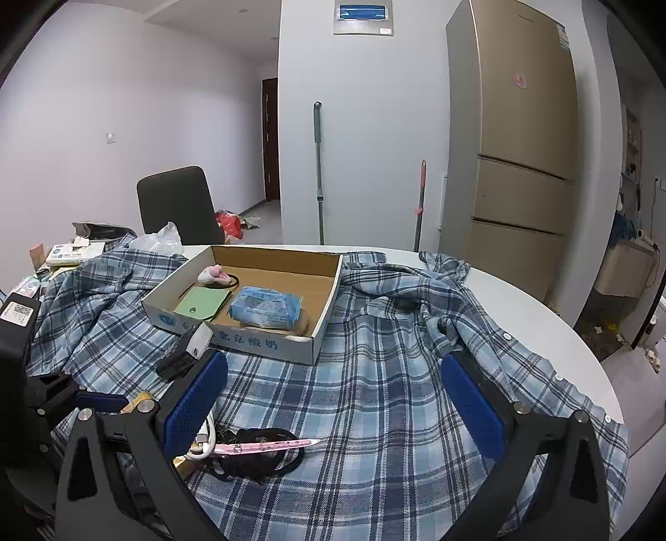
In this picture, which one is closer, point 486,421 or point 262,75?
point 486,421

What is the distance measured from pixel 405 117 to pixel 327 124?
423 millimetres

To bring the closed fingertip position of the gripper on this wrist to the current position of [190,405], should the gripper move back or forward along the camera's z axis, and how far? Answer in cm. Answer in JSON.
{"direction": "back", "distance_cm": 5.6}

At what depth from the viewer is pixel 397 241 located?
146.3cm

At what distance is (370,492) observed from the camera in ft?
0.440

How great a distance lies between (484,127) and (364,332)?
0.899 metres

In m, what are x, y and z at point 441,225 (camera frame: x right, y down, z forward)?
(0.635, -0.301, 1.360)

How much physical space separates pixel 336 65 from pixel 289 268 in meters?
1.301

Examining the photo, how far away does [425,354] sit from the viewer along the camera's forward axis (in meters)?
0.252

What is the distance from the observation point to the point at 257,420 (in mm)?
190

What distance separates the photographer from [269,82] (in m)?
3.168

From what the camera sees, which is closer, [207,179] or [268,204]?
[207,179]

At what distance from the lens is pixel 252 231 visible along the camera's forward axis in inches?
114.60

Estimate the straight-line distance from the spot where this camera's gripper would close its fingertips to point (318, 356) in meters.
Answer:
0.143

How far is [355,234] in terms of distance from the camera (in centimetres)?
148.4

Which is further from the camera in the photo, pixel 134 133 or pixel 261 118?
pixel 261 118

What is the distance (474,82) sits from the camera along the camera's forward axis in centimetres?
65.4

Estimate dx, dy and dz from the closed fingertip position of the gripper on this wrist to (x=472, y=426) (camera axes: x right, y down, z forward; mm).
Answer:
(50, 17, -58)

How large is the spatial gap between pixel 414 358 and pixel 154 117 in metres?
2.507

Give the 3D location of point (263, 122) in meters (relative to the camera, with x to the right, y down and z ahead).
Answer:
(-1.121, -2.546, 3.530)

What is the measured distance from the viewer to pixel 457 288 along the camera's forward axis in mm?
317

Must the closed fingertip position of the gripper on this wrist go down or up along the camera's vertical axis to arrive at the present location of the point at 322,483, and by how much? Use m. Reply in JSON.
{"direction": "down", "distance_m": 0.114}

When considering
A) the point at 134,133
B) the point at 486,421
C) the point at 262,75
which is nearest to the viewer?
the point at 486,421

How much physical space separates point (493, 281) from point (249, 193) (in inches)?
147.87

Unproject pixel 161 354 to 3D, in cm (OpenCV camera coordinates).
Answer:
(-20.4, 9.2, 24.7)

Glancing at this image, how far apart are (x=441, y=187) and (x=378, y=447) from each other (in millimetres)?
1400

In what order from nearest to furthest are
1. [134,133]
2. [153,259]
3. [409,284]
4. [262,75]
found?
[409,284], [153,259], [134,133], [262,75]
